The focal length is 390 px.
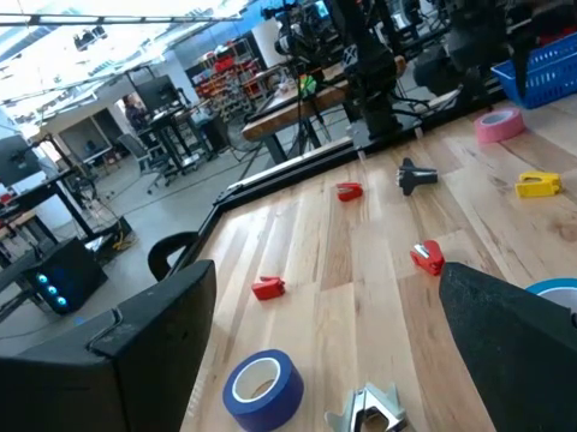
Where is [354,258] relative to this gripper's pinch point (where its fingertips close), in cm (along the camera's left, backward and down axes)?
(-6.3, -33.7, 2.9)

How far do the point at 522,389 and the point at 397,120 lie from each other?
0.705m

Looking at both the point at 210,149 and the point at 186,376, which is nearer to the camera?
the point at 186,376

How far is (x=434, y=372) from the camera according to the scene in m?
0.268

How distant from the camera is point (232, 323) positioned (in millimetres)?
443

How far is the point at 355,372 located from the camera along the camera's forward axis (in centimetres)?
30.1

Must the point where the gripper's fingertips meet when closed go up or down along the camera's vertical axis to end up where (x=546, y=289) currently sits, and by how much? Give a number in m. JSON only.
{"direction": "down", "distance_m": 0.029}

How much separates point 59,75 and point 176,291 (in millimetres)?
5855

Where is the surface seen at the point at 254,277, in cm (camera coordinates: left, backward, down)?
(4.5, -51.7, 8.2)

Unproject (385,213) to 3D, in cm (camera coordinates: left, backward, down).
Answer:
(-12.7, -50.7, -0.4)

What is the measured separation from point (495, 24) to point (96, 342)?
0.509m

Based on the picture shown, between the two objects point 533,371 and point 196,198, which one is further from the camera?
point 196,198

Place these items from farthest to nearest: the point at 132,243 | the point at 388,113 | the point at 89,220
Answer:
the point at 89,220, the point at 132,243, the point at 388,113

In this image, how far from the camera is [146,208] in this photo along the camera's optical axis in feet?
17.265

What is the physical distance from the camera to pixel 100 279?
3.672 m

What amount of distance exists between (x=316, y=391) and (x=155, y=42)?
18.287 feet

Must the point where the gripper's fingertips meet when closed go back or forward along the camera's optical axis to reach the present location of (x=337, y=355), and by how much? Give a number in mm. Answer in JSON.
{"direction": "forward", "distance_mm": 217}

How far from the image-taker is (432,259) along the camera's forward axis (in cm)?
35.7

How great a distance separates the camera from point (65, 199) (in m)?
4.428

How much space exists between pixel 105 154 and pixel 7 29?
67.11 inches

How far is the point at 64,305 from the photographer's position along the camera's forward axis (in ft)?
11.236

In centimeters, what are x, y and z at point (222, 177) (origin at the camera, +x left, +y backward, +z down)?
(81.6, -490.2, -48.8)

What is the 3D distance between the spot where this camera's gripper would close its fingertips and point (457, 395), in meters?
0.193

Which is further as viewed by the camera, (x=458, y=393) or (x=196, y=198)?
(x=196, y=198)

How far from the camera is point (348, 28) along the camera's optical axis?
2.097 ft

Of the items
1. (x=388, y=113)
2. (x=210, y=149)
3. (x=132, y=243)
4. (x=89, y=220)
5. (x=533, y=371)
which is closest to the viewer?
(x=533, y=371)

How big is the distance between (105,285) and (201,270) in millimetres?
3953
